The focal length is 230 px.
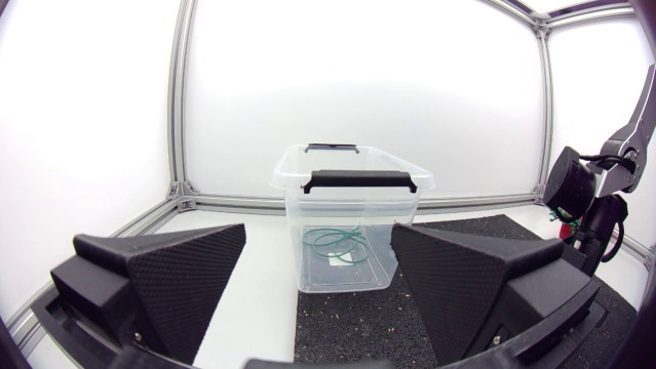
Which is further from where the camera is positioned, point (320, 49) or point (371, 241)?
point (320, 49)

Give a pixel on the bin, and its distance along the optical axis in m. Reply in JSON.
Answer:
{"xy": [348, 185], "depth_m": 0.232}

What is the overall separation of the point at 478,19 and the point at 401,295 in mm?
865

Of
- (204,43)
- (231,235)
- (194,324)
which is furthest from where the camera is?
(204,43)

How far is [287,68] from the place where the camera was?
553mm

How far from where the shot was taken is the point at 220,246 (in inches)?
2.86

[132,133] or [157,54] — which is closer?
[132,133]

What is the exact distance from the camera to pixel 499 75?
1.909 feet

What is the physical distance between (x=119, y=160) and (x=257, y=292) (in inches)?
15.34

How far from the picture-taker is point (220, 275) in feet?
0.235

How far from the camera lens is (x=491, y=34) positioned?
539 millimetres

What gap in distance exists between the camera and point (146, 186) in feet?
1.457

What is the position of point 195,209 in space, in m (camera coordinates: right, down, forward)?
(-0.373, 0.077, 0.582)

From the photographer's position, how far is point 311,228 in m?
0.265

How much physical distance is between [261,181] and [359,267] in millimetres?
424

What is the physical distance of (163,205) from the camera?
498 mm

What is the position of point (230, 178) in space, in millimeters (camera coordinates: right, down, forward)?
(-277, -13, 623)

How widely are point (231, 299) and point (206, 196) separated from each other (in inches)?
15.70
